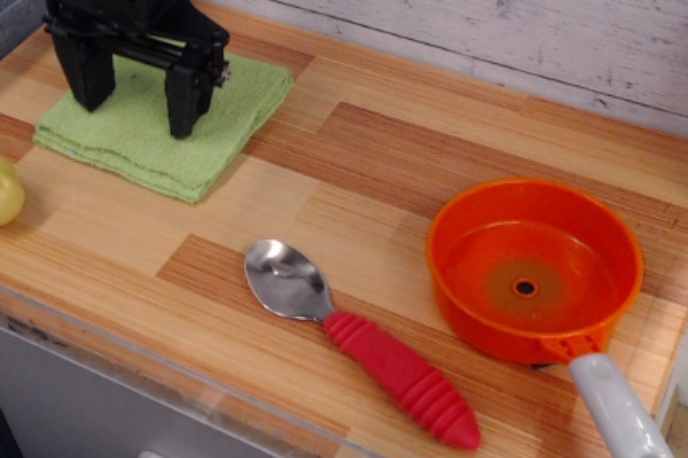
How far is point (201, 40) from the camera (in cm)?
46.0
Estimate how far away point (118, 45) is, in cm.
48.7
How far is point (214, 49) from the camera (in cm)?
46.6
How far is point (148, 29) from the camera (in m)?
0.463
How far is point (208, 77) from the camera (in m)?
0.478
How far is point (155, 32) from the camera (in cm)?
46.3
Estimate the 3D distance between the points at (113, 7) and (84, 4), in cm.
2.2
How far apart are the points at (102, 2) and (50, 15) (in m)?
0.047
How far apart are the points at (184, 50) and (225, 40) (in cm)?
3.0
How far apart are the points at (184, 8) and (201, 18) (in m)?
0.012
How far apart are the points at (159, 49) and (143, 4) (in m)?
0.033
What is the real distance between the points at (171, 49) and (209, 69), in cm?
2.4
